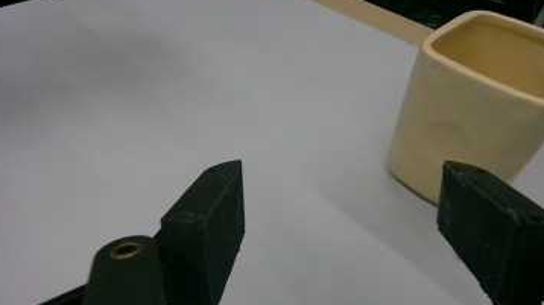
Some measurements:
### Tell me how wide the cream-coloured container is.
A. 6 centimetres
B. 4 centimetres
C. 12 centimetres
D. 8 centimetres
D

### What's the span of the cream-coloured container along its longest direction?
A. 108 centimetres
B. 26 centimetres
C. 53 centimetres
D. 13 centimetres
D

